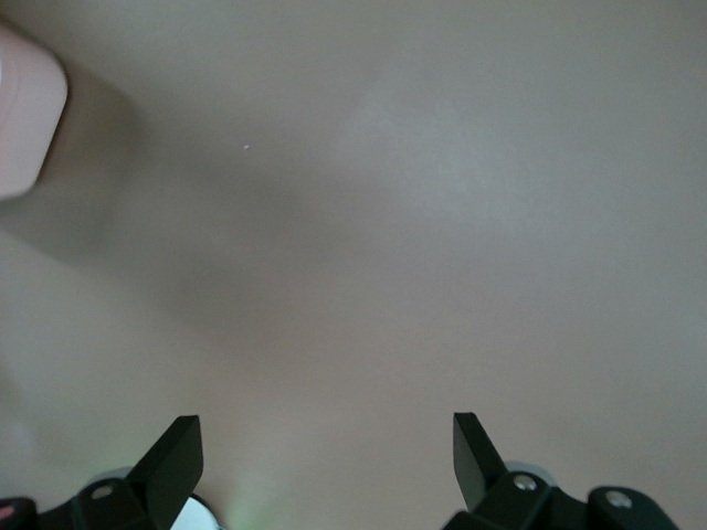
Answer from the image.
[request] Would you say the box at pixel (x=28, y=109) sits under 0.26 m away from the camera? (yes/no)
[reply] No
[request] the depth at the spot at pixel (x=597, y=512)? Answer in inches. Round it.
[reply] 4
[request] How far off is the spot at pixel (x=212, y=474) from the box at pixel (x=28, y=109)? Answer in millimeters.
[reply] 556
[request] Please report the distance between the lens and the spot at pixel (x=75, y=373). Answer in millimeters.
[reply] 641
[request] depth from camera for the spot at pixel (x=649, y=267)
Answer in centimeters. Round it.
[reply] 54
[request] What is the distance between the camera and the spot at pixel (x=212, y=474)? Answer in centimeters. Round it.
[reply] 67
